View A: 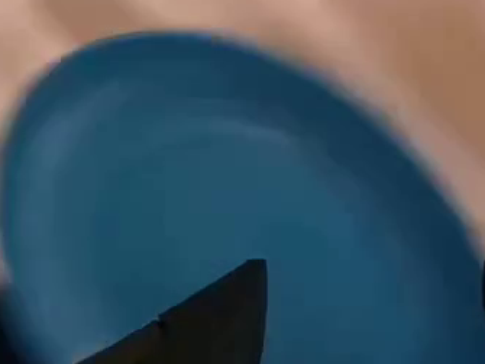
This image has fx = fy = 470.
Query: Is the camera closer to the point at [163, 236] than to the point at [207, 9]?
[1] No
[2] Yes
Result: 1
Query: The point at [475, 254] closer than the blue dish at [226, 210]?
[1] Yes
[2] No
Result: 1
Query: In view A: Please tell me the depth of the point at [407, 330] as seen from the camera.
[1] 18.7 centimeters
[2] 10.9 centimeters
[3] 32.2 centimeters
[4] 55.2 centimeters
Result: 1
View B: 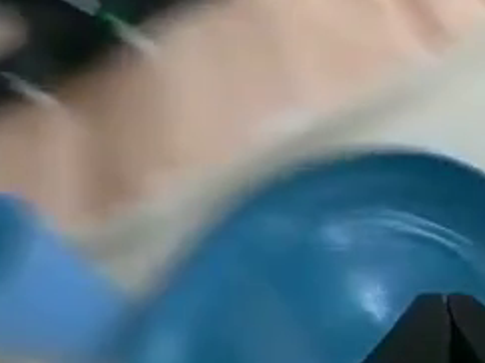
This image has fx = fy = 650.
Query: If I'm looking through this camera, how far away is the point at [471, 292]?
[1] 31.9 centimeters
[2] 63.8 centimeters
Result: 1
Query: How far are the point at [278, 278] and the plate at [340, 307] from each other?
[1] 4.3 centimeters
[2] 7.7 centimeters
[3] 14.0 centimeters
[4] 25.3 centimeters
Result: 1
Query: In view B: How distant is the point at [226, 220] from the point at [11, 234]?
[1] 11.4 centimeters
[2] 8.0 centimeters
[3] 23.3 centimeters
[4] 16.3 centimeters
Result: 1
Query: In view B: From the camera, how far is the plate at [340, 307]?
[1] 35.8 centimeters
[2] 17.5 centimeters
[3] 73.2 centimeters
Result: 1
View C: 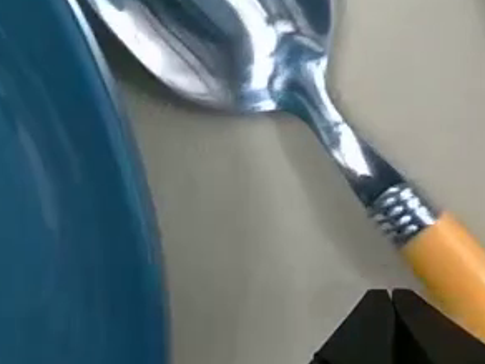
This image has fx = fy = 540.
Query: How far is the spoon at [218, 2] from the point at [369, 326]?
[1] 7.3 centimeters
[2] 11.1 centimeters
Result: 1
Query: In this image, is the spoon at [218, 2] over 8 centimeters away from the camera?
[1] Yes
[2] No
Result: 1
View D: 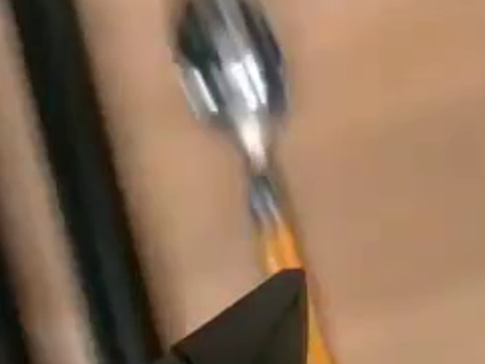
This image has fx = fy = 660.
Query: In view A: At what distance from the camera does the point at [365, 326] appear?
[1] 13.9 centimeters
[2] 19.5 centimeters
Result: 2
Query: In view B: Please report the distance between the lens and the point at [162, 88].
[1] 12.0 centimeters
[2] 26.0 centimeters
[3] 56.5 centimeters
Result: 3
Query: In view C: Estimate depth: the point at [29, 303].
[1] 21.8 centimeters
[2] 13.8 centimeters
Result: 2
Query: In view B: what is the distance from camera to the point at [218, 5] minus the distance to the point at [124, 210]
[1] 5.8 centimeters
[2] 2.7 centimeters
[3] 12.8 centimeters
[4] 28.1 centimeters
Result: 3
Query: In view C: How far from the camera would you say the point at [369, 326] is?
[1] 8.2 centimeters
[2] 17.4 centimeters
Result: 1
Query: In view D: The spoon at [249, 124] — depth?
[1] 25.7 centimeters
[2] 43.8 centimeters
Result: 1
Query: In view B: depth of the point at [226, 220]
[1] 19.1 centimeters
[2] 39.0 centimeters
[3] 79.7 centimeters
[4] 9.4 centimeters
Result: 2
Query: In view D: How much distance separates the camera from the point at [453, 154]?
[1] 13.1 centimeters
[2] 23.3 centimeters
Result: 2
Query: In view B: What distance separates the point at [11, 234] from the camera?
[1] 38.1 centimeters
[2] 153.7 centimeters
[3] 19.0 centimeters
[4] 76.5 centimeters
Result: 1
